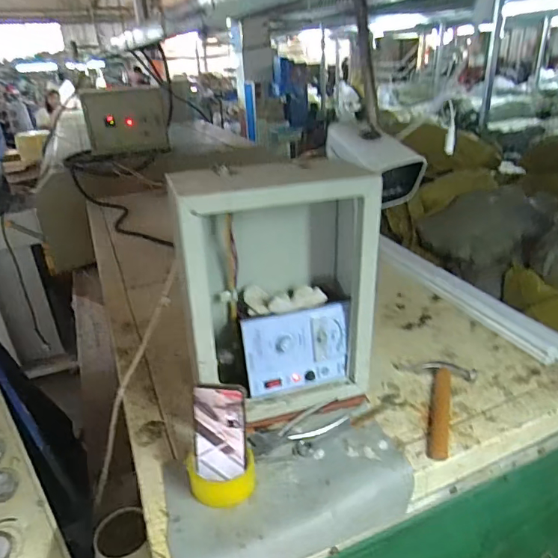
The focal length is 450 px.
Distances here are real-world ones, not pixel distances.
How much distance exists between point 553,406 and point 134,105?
6.805ft

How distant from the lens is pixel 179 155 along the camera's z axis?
2270 millimetres

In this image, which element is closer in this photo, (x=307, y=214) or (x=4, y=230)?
(x=307, y=214)

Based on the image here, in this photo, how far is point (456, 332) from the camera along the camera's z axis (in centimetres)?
99.7

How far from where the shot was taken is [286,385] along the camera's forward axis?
78.9 cm

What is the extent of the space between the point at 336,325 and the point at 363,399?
145mm

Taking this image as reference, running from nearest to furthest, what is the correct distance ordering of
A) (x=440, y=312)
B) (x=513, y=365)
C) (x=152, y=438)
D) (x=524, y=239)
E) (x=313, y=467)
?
(x=313, y=467) → (x=152, y=438) → (x=513, y=365) → (x=440, y=312) → (x=524, y=239)

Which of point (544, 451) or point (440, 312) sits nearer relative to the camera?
point (544, 451)

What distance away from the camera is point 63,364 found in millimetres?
2500

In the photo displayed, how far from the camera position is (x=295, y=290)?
0.819 metres

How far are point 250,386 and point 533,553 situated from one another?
589 mm

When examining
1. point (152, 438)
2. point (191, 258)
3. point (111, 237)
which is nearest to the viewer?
point (191, 258)

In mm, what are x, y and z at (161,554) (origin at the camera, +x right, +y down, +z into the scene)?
(-151, 352, 574)

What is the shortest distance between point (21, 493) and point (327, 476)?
629 millimetres

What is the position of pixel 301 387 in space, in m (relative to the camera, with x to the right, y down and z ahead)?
(0.040, 0.192, 0.797)

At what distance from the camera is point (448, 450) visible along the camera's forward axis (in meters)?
0.695

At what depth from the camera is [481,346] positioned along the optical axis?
3.077 ft

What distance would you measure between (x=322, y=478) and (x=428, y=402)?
0.258 meters

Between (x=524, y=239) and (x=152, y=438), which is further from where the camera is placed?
(x=524, y=239)

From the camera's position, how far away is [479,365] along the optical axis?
87.5 cm

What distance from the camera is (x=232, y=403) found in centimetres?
62.7

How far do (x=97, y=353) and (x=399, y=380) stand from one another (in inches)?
46.68

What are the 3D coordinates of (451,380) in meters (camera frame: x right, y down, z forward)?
(0.324, 0.191, 0.845)
